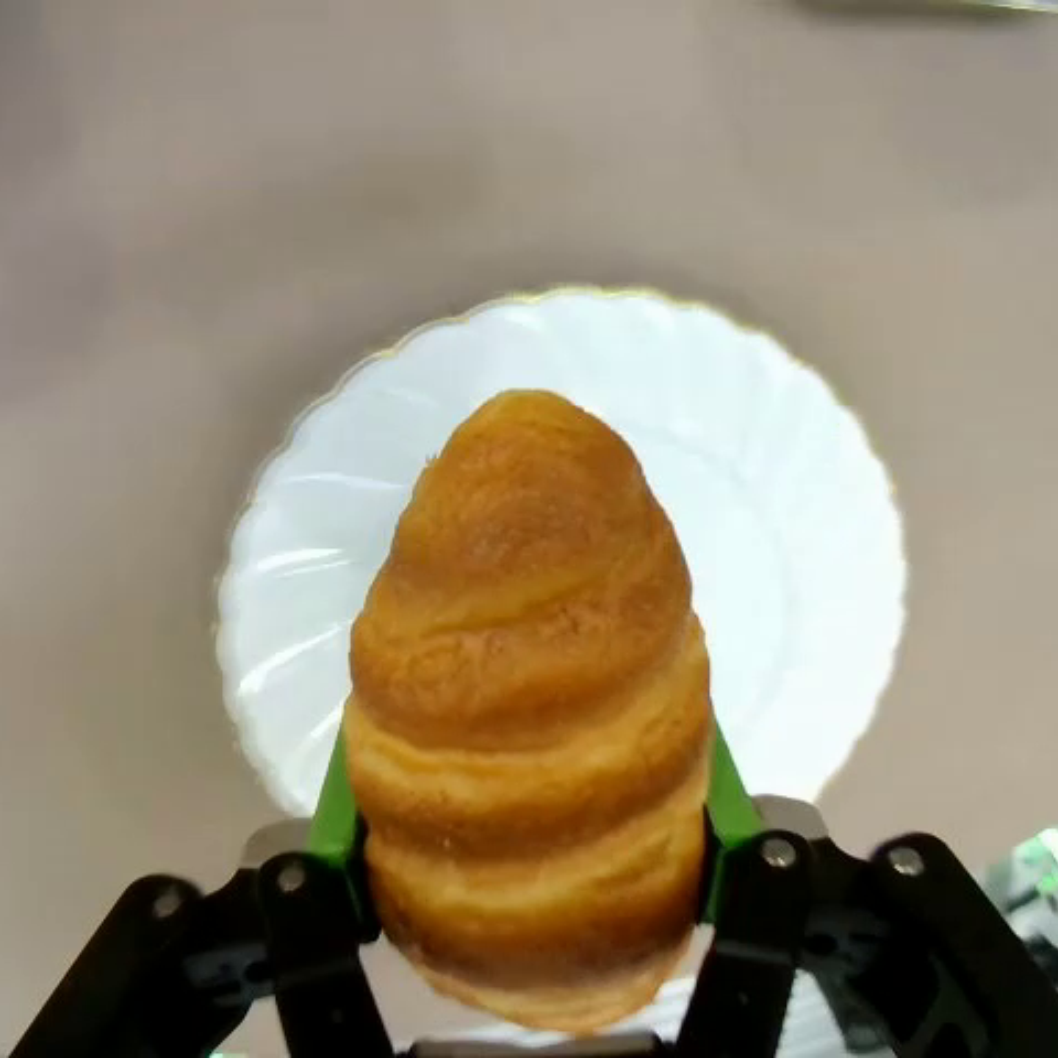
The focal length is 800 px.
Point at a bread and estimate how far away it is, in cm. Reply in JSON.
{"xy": [530, 726], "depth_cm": 9.9}
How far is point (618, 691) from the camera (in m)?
0.099
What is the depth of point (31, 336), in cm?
20.8
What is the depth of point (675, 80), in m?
0.195
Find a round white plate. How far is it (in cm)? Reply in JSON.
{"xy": [770, 483], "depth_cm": 23.0}
